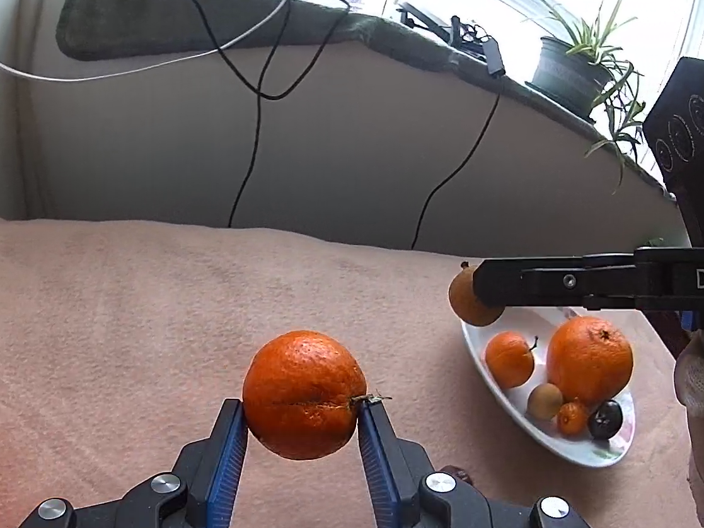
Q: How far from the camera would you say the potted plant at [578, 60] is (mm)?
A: 391 millimetres.
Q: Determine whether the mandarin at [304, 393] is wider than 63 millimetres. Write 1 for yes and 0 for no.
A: 0
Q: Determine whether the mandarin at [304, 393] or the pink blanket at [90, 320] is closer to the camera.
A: The mandarin.
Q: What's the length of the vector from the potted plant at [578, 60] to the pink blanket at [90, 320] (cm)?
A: 70.4 centimetres.
